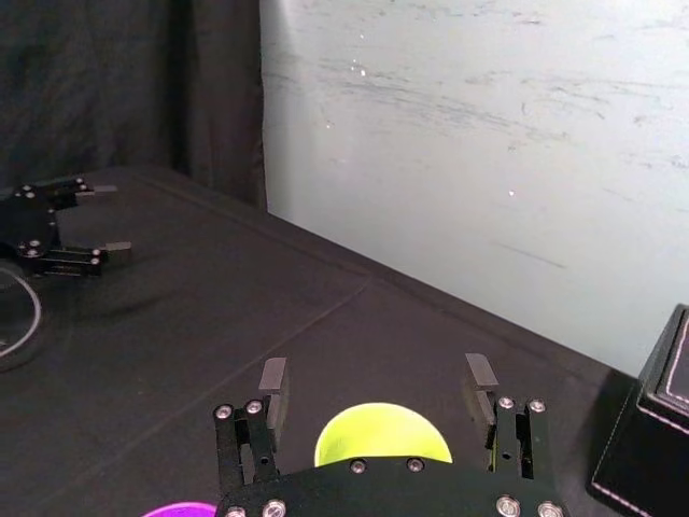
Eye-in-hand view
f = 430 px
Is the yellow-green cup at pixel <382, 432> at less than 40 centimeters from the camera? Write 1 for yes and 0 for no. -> 1
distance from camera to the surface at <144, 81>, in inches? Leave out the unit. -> 30.0
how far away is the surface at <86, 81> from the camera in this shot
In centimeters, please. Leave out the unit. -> 70.8
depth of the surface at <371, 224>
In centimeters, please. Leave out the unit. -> 87.5
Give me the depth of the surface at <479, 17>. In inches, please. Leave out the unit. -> 23.5
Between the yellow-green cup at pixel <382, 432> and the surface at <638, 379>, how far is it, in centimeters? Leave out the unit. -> 21.0
